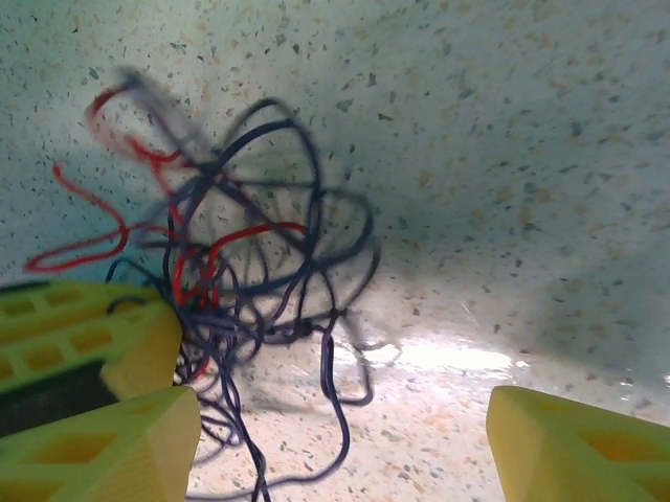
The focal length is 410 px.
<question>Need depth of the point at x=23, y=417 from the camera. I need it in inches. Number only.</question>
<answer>3.6</answer>
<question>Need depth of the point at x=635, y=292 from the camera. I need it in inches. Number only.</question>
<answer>3.7</answer>
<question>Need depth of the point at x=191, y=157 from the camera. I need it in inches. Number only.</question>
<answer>5.3</answer>
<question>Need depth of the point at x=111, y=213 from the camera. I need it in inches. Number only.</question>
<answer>6.2</answer>
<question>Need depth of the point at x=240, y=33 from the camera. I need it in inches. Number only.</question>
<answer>4.7</answer>
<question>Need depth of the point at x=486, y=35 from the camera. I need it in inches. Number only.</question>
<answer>3.7</answer>
